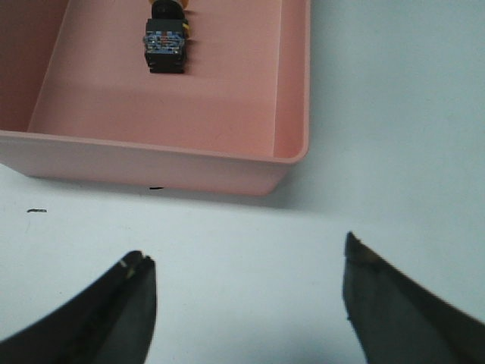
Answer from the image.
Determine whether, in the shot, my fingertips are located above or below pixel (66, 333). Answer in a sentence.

The fingertips appear above pixel (66, 333) in the shot.

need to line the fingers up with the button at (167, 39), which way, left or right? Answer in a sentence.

The lateral correction needed for the button at (167, 39) is to the left.

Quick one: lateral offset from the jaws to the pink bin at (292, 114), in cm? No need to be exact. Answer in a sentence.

The side offset from the fingertips to the pink bin at (292, 114) works out to 3 cm right.

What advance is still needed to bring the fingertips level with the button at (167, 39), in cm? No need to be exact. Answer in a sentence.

The forward offset of the button at (167, 39) from the gripper's fingertips along the gripper's axis is 26 cm.

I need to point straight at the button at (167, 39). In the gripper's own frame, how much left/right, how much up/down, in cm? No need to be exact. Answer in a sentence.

Aligning the claw with the button at (167, 39) in the end effector's frame takes 7 cm left and 6 cm up.

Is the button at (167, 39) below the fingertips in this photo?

No.

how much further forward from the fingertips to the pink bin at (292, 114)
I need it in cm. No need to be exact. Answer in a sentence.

The remaining forward travel before the fingers are even with the pink bin at (292, 114) is 18 cm.

